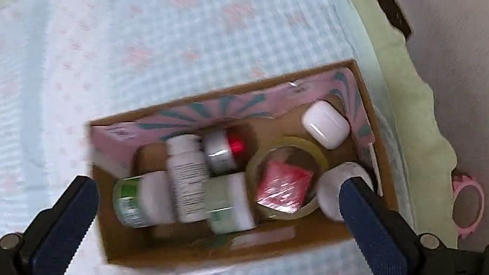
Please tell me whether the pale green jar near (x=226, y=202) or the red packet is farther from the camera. pale green jar
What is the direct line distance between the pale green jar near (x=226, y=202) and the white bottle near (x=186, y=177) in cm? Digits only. 5.9
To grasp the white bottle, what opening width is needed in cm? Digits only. 4.8
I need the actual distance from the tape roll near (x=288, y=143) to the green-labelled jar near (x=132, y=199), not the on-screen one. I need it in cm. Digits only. 19.7
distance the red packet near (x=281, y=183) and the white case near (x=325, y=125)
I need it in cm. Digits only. 11.4
